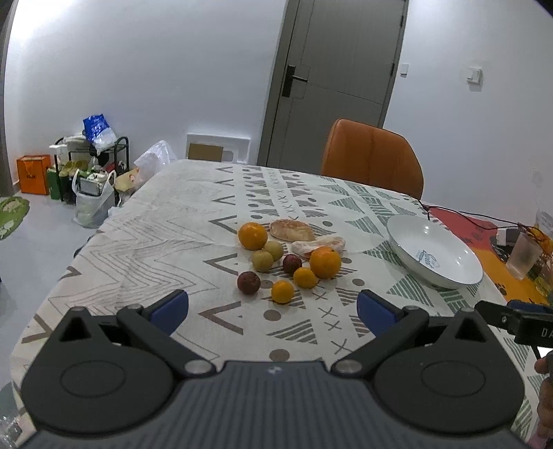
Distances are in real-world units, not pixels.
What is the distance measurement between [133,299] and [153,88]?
176.7 centimetres

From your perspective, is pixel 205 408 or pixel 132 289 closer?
pixel 205 408

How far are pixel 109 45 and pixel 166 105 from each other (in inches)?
28.54

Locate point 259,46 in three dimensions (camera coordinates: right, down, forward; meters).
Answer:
(-0.099, -1.224, 1.385)

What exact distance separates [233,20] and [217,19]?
0.112 metres

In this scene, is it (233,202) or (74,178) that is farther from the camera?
(74,178)

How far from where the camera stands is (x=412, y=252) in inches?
15.99

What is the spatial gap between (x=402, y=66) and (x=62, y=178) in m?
2.685

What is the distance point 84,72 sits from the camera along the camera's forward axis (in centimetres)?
125.8

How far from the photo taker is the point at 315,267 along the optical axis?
314 millimetres

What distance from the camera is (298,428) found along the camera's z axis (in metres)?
0.040

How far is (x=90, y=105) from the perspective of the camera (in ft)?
4.639

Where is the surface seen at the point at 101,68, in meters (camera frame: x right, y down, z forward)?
(-1.276, -1.196, 1.280)

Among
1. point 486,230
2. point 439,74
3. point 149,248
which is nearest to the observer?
point 149,248

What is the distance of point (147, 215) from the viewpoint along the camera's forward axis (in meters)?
0.360

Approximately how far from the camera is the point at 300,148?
1790mm

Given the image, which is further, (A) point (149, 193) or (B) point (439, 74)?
(B) point (439, 74)

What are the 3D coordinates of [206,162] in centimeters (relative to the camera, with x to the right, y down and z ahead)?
(-16.9, -17.1, 60.9)

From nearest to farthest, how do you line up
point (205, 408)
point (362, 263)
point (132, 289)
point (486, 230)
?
point (205, 408) → point (132, 289) → point (362, 263) → point (486, 230)

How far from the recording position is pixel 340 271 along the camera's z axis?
33.7 cm

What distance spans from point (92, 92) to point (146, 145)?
664mm

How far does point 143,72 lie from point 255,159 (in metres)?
1.067

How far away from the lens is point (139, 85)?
4.651 feet
